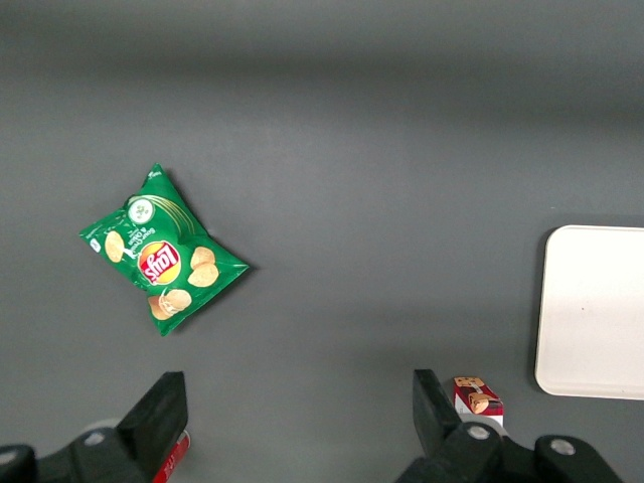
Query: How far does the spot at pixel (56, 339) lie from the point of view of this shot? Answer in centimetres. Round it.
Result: 62 centimetres.
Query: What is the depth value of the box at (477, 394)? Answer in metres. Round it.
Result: 0.56 metres.
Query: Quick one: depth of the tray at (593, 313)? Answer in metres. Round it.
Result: 0.61 metres.
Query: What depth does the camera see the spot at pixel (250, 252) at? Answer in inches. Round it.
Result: 24 inches.
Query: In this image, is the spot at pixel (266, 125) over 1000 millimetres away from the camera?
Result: No.
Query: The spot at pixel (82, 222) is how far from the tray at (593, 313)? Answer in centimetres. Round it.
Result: 81 centimetres.
